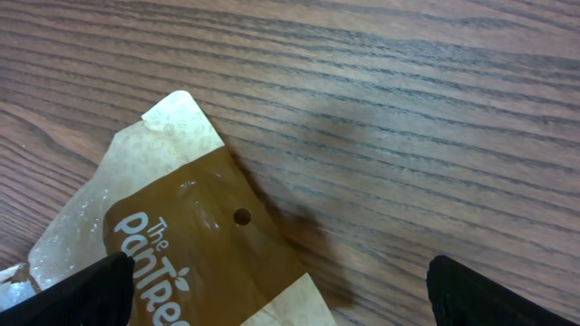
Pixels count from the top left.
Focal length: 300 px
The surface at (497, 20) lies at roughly 13.0 cm from the camera.
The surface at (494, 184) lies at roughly 13.2 cm from the camera.
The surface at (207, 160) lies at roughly 13.5 cm from the camera.
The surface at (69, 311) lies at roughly 6.7 cm from the camera.
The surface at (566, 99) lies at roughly 12.7 cm from the camera.
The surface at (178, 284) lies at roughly 11.1 cm from the camera.
